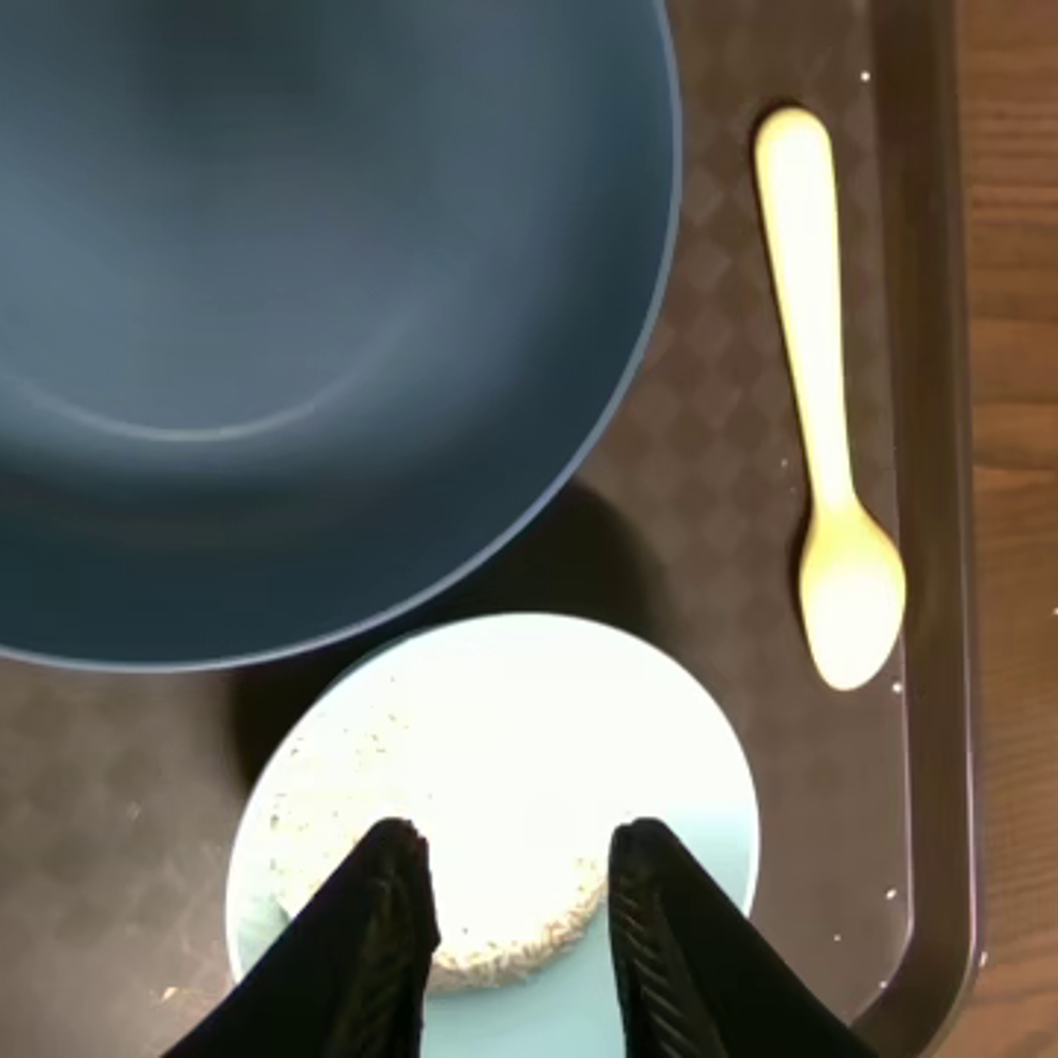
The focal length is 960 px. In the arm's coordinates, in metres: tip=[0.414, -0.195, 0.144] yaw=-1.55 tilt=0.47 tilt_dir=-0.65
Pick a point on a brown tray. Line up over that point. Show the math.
Brown tray: pixel (10, 891)
Where the gripper would land: (326, 610)
Error right in the picture ≈ -0.075 m
Error up in the picture ≈ -0.065 m
Picture right, in the arm's axes = (cos(yaw), sin(yaw)) = (cos(-1.55), sin(-1.55)) = (0.021, -1.000)
Picture up, in the arm's axes = (-sin(yaw), cos(yaw)) = (1.000, 0.021)
Move = error right × picture right + error up × picture up = -0.075 × (0.021, -1.000) + (-0.065) × (1.000, 0.021) = (-0.067, 0.074) m
Target = tip + move = (0.414, -0.195) + (-0.067, 0.074) = (0.347, -0.121) m
Length of the move = √((-0.067)² + 0.074²) = 0.100 m
Already lined up (within 0.02 m)? 0.100 ≥ 0.02, so no
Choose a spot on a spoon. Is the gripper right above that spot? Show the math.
Spoon: pixel (850, 583)
Where the gripper would land: (326, 610)
Error right in the picture ≈ 0.145 m
Error up in the picture ≈ 0.003 m
Picture right, in the arm's axes = (cos(yaw), sin(yaw)) = (cos(-1.55), sin(-1.55)) = (0.021, -1.000)
Picture up, in the arm's axes = (-sin(yaw), cos(yaw)) = (1.000, 0.021)
Move = error right × picture right + error up × picture up = 0.145 × (0.021, -1.000) + 0.003 × (1.000, 0.021) = (0.006, -0.145) m
Target = tip + move = (0.414, -0.195) + (0.006, -0.145) = (0.420, -0.340) m
Length of the move = √(0.006² + (-0.145)²) = 0.145 m
Lined up (within 0.02 m)? 0.145 ≥ 0.02, so no
